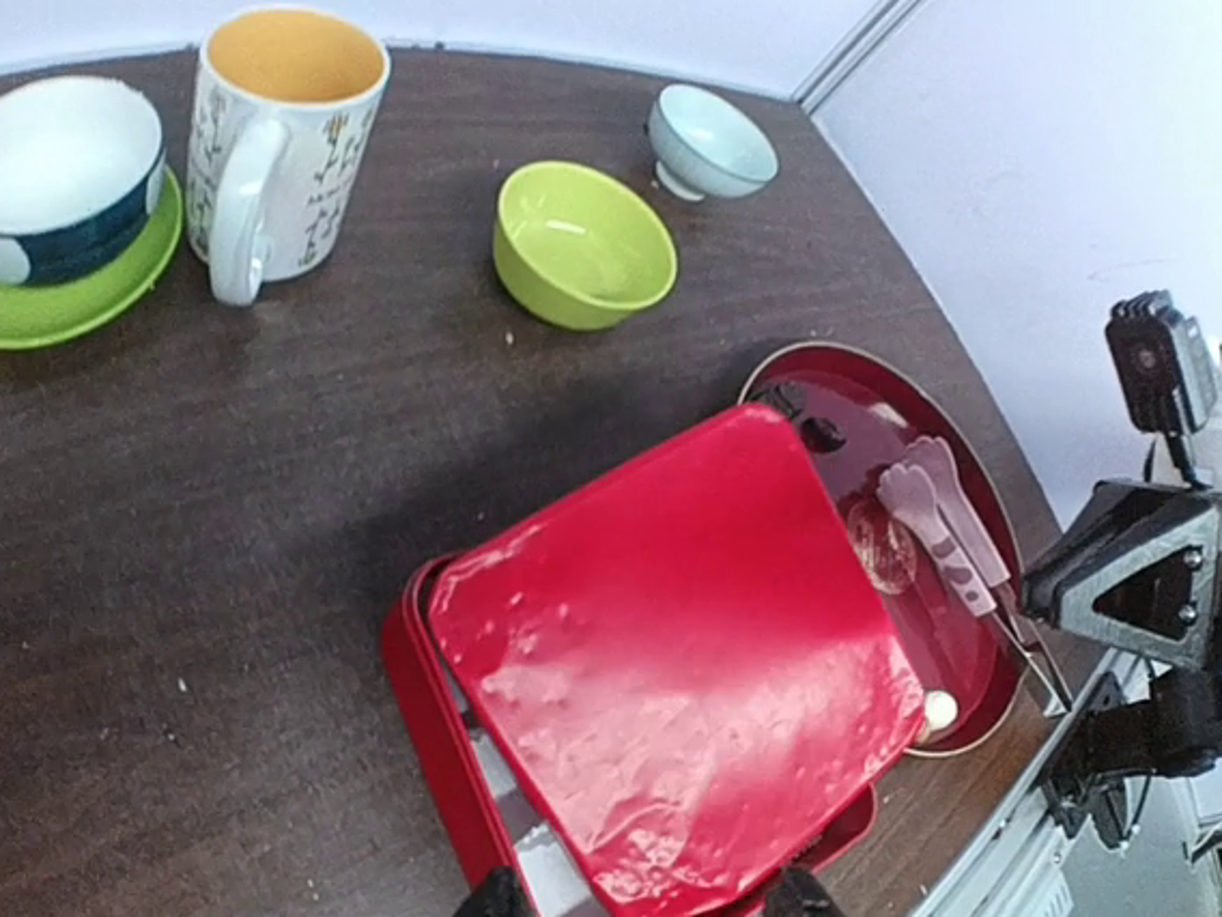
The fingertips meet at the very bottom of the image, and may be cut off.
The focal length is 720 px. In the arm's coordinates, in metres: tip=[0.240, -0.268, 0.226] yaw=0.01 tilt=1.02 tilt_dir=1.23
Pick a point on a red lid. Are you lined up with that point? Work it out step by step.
Red lid: pixel (674, 653)
Spot straight below the gripper: (386, 875)
Offset right in the image ≈ 0.090 m
Offset up in the image ≈ 0.093 m
Image right, in the arm's axes = (cos(yaw), sin(yaw)) = (cos(0.01), sin(0.01)) = (1.000, 0.010)
Image up, in the arm's axes = (-sin(yaw), cos(yaw)) = (-0.010, 1.000)
Move = offset right × image right + offset up × image up = 0.090 × (1.000, 0.010) + 0.093 × (-0.010, 1.000) = (0.089, 0.094) m
Target = tip + move = (0.240, -0.268) + (0.089, 0.094) = (0.329, -0.174) m
Length of the move = √(0.089² + 0.094²) = 0.129 m
Lined up (within 0.02 m)? 0.129 ≥ 0.02, so no
